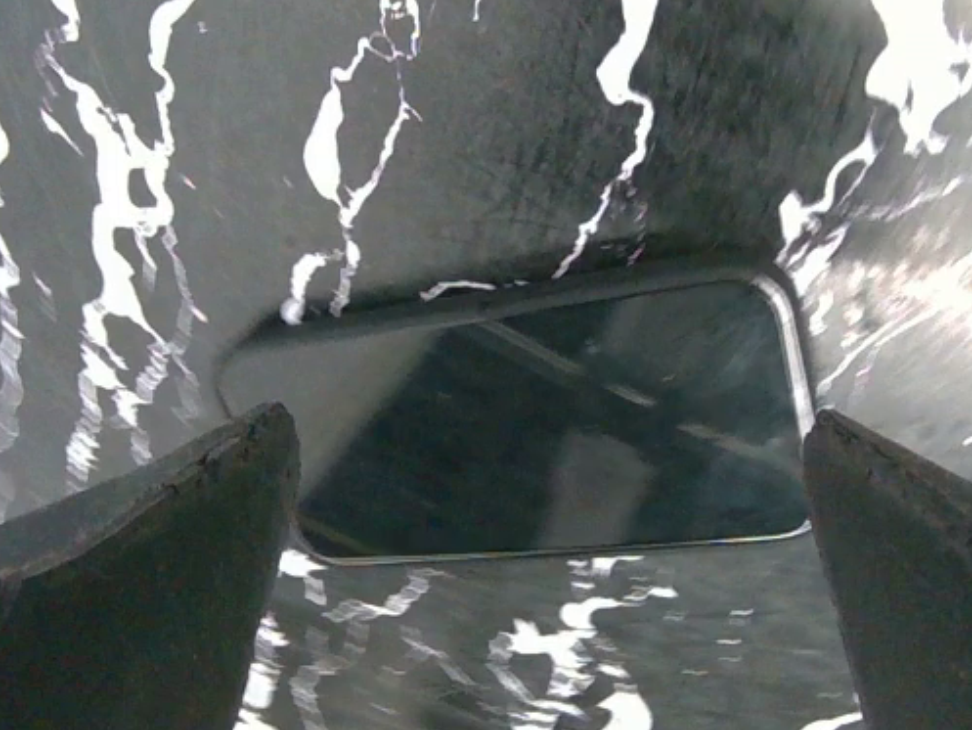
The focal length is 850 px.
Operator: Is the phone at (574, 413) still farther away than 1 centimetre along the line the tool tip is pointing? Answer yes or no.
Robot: yes
